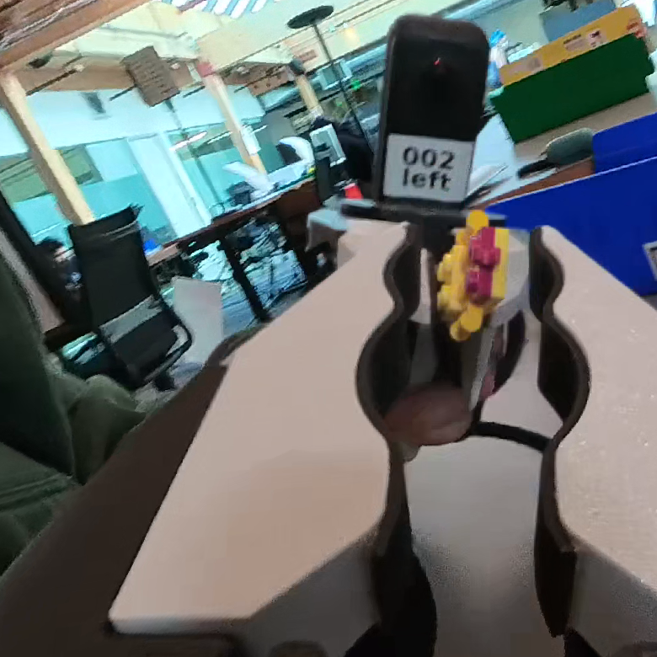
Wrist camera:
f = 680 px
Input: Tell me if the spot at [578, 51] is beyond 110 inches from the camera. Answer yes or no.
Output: no
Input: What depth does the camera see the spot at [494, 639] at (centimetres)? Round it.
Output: The camera is separated from the spot at [494, 639] by 25 centimetres.
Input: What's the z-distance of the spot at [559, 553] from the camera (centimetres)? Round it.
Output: From the viewpoint of this photo, the spot at [559, 553] is 7 centimetres away.
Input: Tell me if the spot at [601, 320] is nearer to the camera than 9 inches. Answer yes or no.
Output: yes
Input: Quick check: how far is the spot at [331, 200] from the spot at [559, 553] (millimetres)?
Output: Measured point to point, the spot at [331, 200] and the spot at [559, 553] are 4627 millimetres apart.
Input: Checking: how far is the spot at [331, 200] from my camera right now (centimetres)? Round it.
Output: Measured from the camera, the spot at [331, 200] is 461 centimetres away.
